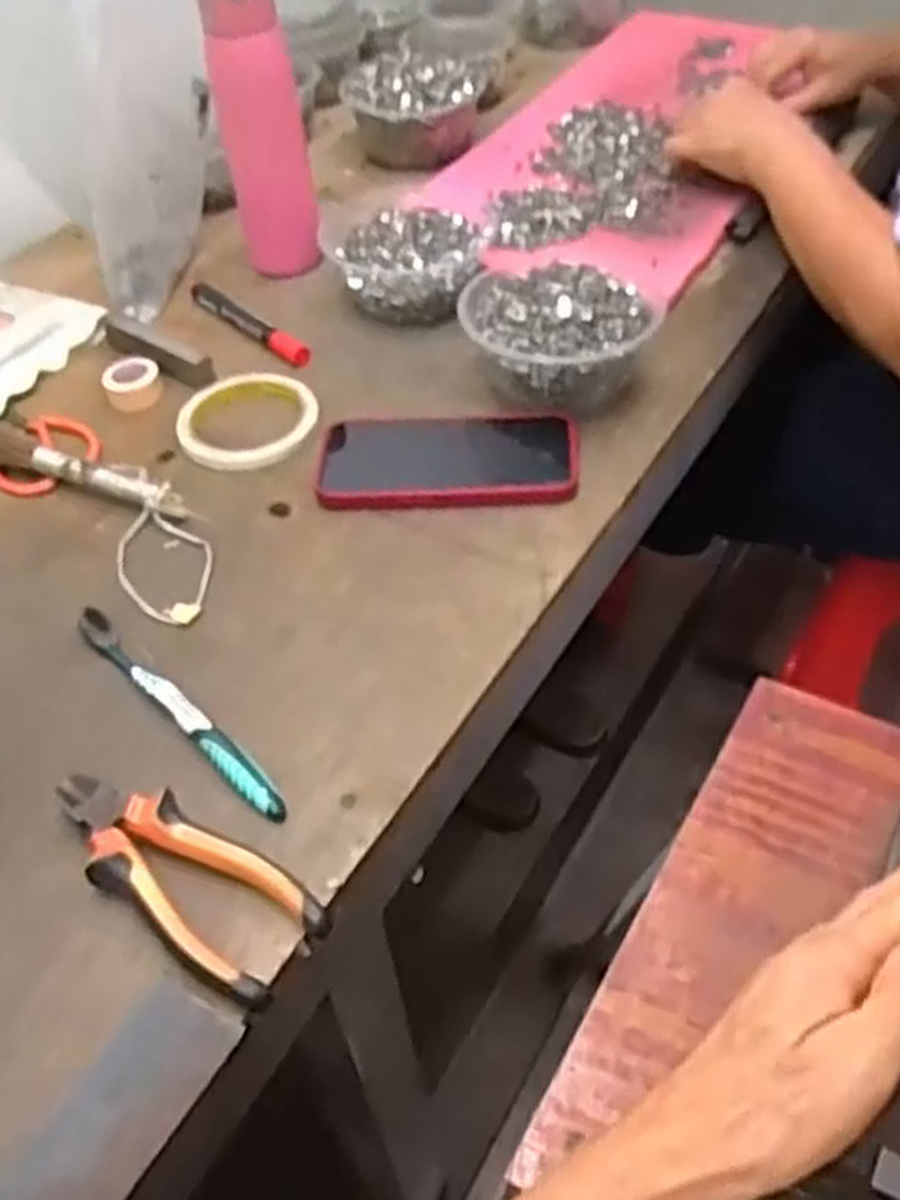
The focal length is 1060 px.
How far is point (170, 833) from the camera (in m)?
0.48
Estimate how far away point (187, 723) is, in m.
0.56
